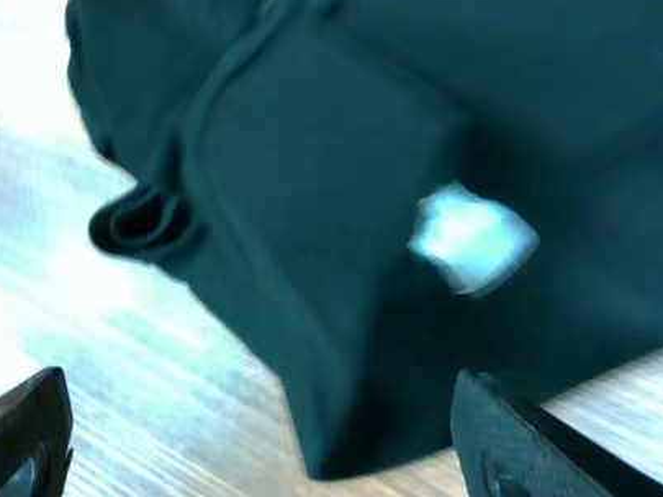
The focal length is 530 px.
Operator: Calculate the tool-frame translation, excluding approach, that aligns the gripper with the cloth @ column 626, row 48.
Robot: 10.8cm to the right, 4.7cm up
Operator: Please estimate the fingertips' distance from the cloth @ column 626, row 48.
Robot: roughly 15.2cm
